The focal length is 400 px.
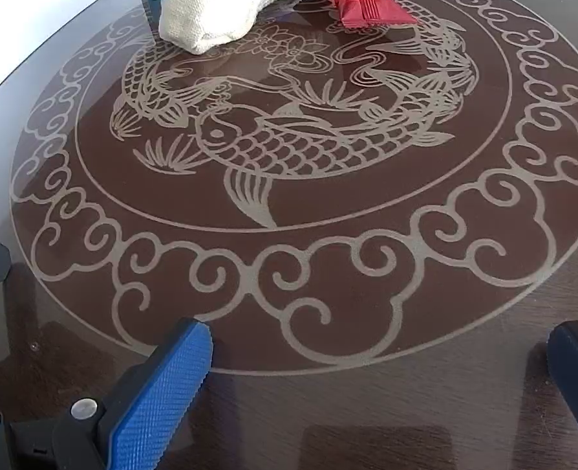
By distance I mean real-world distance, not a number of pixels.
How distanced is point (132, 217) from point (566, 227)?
0.174 m

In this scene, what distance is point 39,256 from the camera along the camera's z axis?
16.1 centimetres

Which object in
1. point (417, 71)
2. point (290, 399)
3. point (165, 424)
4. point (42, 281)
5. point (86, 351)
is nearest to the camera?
point (165, 424)

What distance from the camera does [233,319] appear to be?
129 mm

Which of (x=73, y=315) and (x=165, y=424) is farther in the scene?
(x=73, y=315)

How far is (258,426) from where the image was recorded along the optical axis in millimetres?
109

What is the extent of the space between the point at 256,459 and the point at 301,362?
0.110 ft

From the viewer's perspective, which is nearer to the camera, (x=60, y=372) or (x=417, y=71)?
(x=60, y=372)

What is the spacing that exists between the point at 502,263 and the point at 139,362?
128 mm

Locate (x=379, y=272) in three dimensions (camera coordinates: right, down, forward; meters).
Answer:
(0.030, 0.012, 0.128)

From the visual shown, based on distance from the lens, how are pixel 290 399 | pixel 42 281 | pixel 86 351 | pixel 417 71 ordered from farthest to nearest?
pixel 417 71 > pixel 42 281 > pixel 86 351 > pixel 290 399

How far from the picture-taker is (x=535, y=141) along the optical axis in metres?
0.145

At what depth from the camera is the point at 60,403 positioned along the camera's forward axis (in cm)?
12.2

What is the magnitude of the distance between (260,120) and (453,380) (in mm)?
135

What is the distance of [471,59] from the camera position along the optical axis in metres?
0.182

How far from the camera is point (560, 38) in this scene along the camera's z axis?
186mm

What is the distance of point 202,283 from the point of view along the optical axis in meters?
0.138

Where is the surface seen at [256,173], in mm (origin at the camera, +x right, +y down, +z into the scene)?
(-13, -25, 161)

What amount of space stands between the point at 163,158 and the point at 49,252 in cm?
7.0

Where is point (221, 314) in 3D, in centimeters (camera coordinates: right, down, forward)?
(-2.3, 2.6, 13.1)

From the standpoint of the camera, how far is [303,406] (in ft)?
0.361

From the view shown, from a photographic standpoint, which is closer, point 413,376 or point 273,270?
point 413,376

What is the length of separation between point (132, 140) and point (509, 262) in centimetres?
17.8
